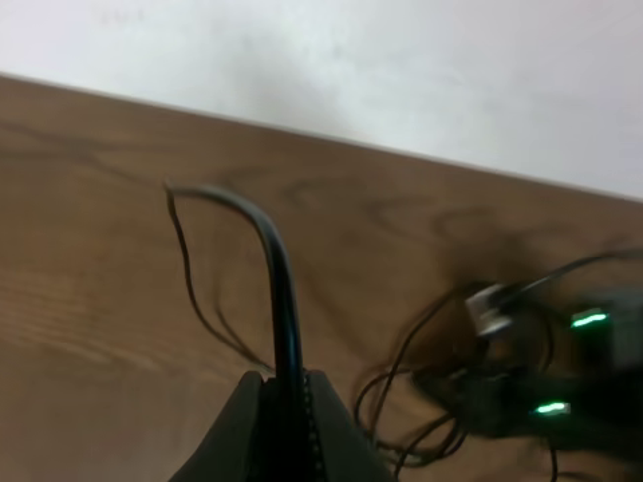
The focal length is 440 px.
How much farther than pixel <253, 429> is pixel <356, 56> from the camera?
~422 millimeters
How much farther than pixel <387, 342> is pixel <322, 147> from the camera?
~101 millimeters
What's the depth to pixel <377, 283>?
~541 millimeters
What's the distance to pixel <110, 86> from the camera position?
~574 millimeters
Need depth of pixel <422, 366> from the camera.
~508 millimeters
